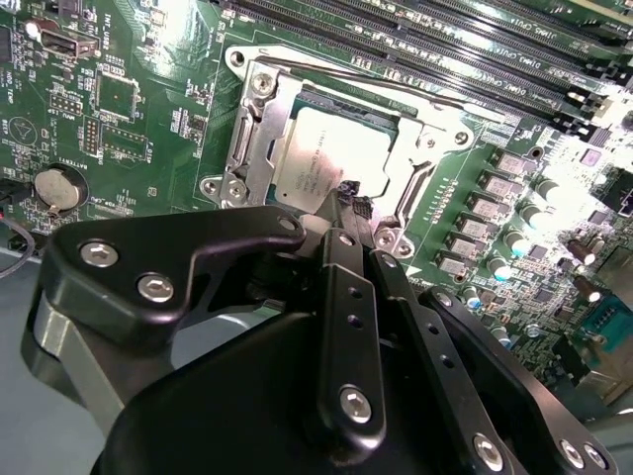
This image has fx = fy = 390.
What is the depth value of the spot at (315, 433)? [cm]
The camera is 6.1 cm from the spot at (315, 433).
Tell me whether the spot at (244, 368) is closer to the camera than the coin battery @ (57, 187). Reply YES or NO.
YES
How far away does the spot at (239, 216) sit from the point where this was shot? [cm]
10.4 cm from the camera.
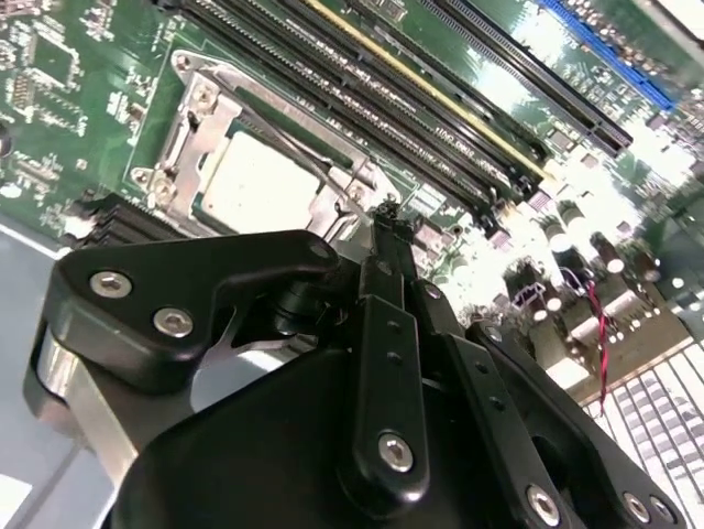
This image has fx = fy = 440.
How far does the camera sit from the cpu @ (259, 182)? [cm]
Maybe 17.7 cm.
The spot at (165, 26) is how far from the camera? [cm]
Around 15.4 cm.
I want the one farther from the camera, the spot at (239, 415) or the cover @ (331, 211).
The farther one is the cover @ (331, 211).
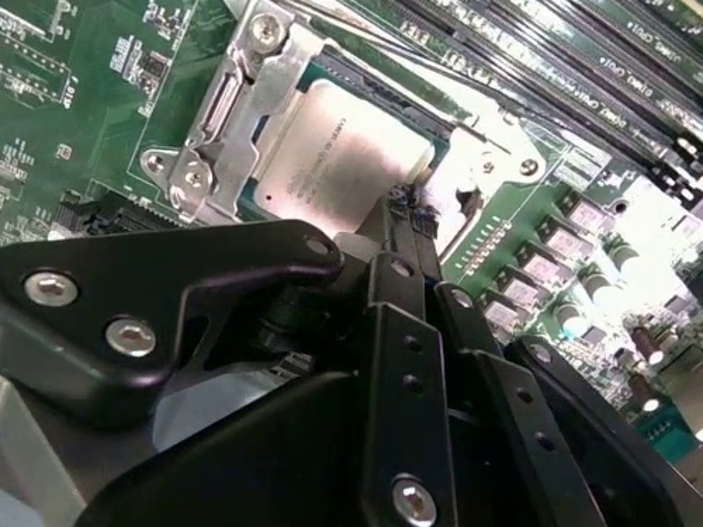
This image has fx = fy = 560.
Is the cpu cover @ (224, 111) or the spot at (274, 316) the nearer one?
Pretty sure it's the spot at (274, 316).
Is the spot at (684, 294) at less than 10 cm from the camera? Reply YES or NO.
NO
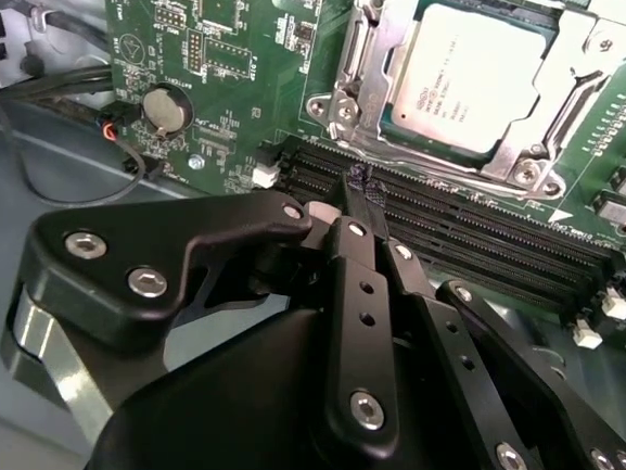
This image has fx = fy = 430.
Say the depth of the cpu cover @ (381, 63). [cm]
It's 14.4 cm away.
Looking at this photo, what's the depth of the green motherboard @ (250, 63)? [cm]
I'd estimate 16.7 cm.
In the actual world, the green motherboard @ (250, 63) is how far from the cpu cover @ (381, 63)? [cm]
My estimate is 5.4 cm.
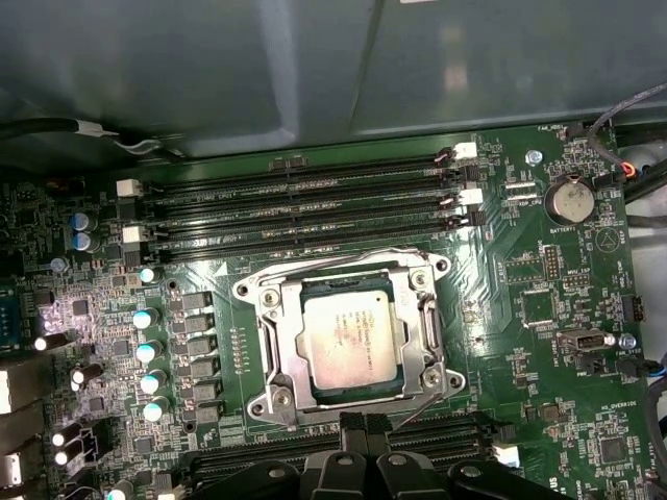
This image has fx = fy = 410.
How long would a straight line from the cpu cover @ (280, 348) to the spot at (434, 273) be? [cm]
Around 7.9 cm, point to point.
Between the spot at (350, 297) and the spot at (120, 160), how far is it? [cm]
Close to 12.1 cm.
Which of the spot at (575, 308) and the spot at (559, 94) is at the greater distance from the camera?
The farther one is the spot at (575, 308).
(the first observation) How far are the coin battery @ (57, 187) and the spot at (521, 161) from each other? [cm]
About 19.9 cm.
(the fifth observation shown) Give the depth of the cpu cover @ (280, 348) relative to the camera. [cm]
It's roughly 18.7 cm from the lens.
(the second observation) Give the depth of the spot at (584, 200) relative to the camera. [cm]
Around 17.1 cm.
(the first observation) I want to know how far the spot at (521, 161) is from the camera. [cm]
Roughly 15.5 cm.
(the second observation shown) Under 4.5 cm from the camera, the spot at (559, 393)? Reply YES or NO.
NO
